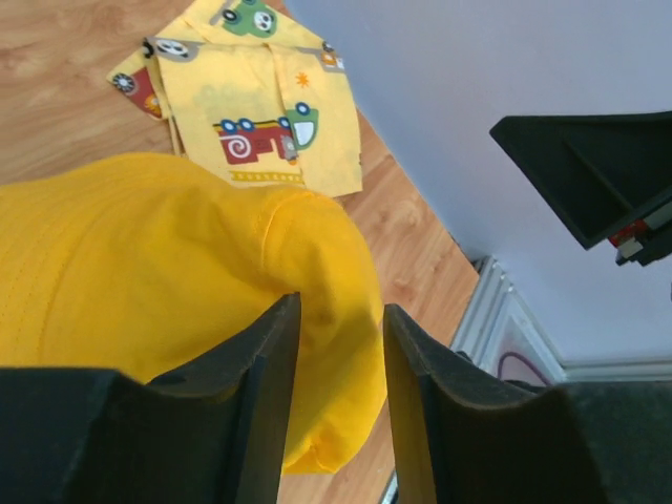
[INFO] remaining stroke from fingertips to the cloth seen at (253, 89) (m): 0.368
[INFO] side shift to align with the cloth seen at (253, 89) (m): left 0.111
